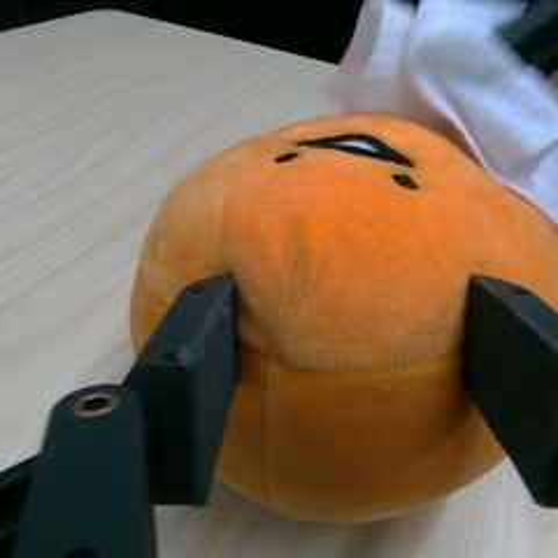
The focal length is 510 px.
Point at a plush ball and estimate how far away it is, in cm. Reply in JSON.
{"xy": [349, 254], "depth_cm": 9.0}
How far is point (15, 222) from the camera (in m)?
0.25
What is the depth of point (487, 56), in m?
0.13
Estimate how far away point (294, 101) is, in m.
0.40
